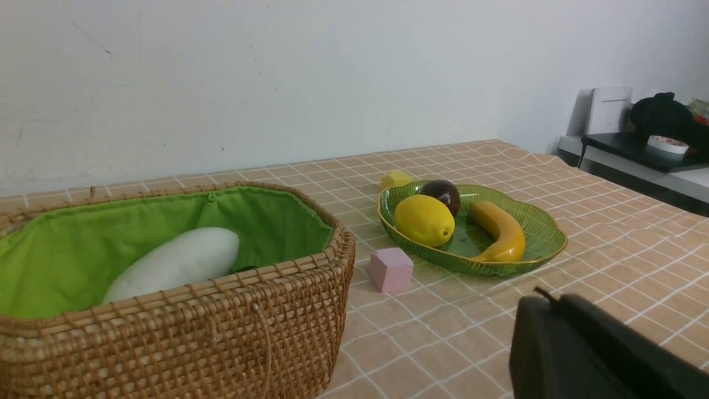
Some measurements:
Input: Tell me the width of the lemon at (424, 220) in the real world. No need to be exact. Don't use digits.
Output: Eight centimetres.
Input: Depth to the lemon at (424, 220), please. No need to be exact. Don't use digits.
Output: Sixty-two centimetres.
